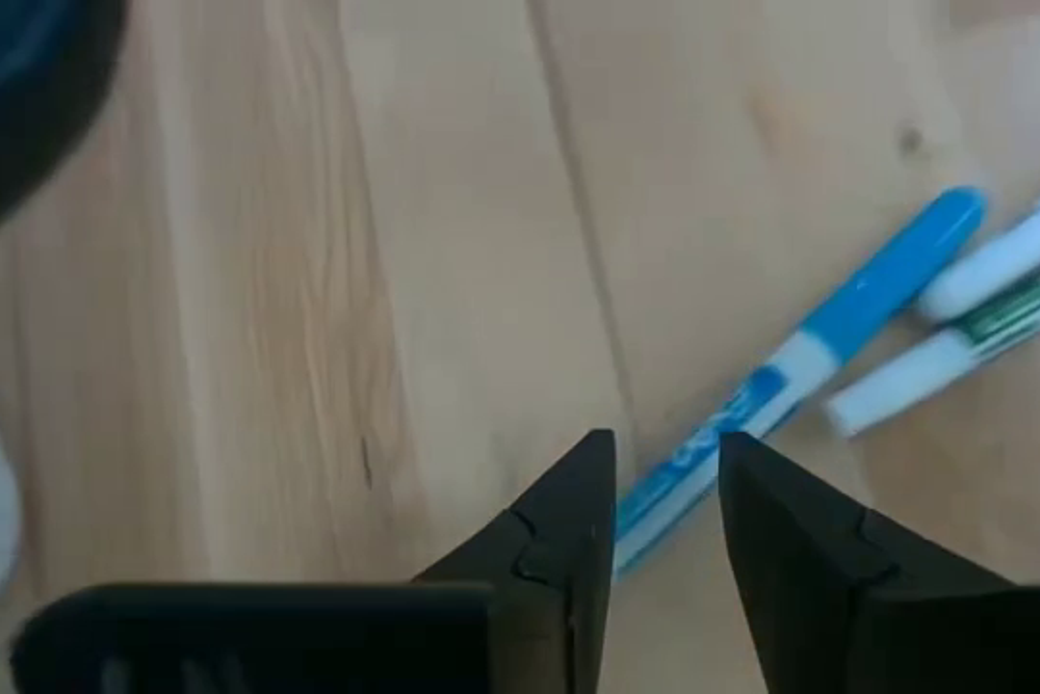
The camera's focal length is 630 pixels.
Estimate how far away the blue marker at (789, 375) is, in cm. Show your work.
Real size ≈ 1.1 cm
Opposite edges: (770, 356), (808, 394)
Size in the image = √((808 − 770)² + (394 − 356)²) = 54 px
Depth = focal length × real size ÷ size in the image = 630 × 1.1 ÷ 54 = 12.8 cm
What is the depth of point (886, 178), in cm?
14.3
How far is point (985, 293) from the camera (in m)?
0.133
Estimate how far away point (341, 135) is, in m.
0.143
